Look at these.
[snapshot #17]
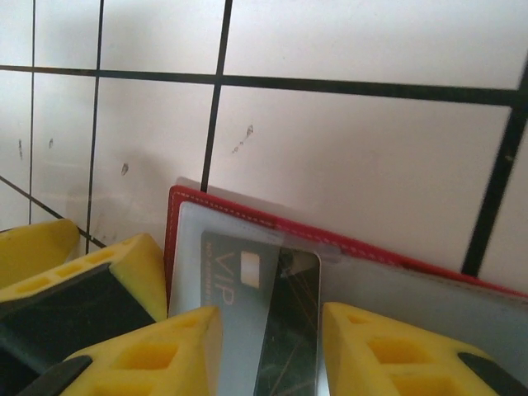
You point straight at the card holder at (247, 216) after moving 0.008m to the left and 0.013m up.
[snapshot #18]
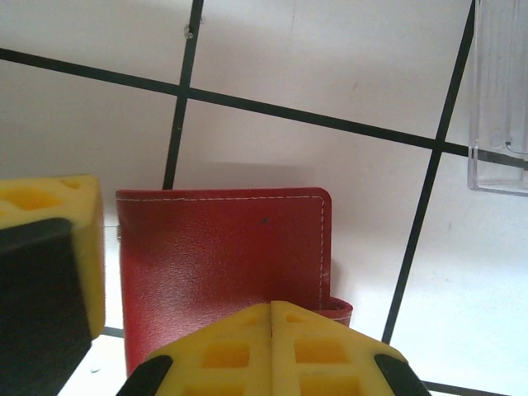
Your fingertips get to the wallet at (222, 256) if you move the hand 0.016m to the left, 0.006m up and 0.023m forward.
